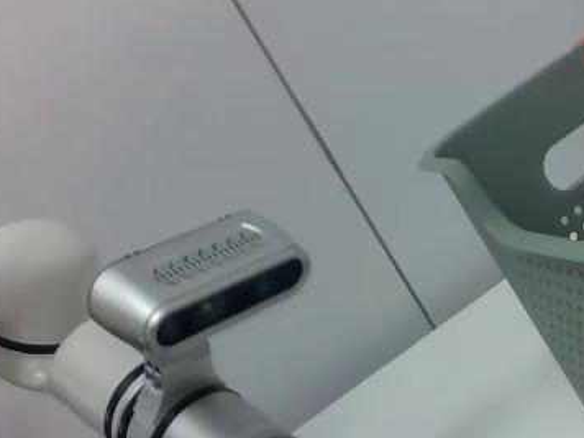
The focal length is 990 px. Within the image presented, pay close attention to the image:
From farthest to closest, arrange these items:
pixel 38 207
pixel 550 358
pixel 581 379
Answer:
pixel 38 207
pixel 550 358
pixel 581 379

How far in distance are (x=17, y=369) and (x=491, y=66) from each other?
523 millimetres

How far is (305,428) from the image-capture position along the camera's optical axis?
812 mm

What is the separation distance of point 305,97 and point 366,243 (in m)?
0.14

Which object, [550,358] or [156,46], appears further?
[156,46]

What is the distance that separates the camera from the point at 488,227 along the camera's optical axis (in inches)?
16.79

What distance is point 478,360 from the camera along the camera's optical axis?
731 mm

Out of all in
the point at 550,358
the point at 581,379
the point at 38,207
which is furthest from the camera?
the point at 38,207

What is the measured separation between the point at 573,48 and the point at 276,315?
43.2 cm

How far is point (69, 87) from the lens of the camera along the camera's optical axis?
830 millimetres

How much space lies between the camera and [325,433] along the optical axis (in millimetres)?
777

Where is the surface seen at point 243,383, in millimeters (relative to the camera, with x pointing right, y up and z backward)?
(-43, -146, -884)

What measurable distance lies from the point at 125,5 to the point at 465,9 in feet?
0.96

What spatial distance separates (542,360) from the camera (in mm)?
669

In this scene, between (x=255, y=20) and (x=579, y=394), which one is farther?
(x=255, y=20)

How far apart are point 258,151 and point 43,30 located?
0.19 m

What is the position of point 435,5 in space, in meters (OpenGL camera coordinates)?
(0.127, 0.188, -0.886)

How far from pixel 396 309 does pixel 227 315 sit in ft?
1.51

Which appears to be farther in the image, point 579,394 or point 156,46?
point 156,46

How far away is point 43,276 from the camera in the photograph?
0.55 metres

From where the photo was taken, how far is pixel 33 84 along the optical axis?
82.4cm

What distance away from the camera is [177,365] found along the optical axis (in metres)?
0.47

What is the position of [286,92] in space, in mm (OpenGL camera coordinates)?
(-4, 108, -869)
